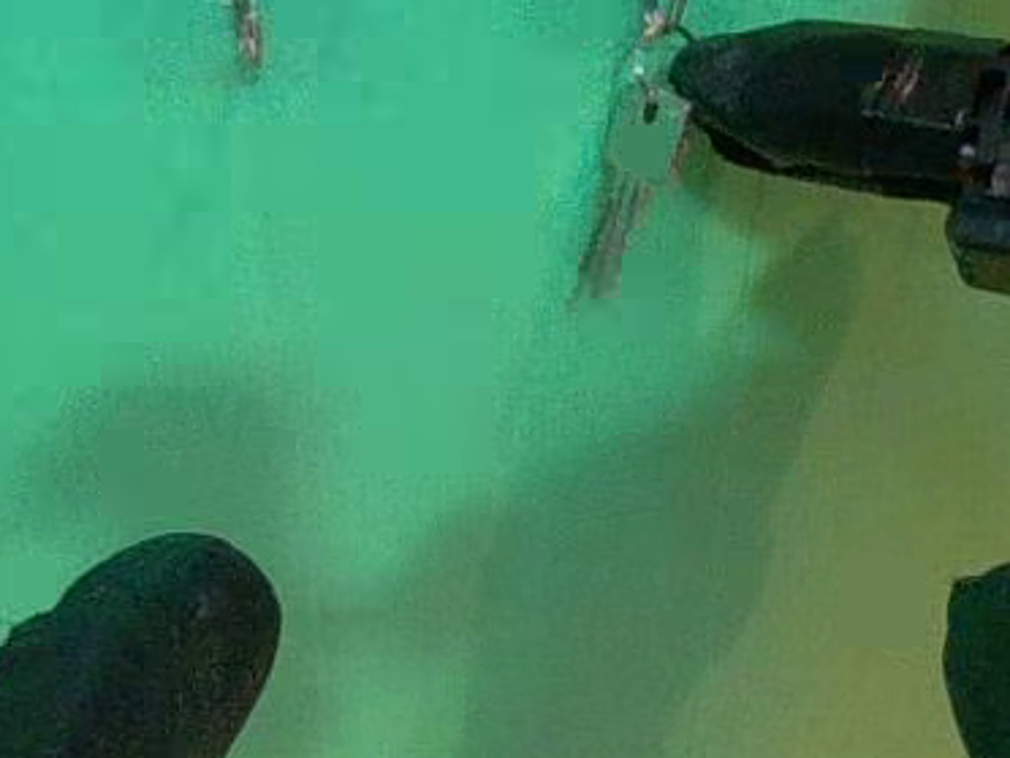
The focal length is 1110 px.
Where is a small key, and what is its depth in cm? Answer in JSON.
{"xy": [650, 120], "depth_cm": 26.8}
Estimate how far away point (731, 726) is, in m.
0.39
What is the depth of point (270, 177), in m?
0.25
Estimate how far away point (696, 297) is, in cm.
29.7
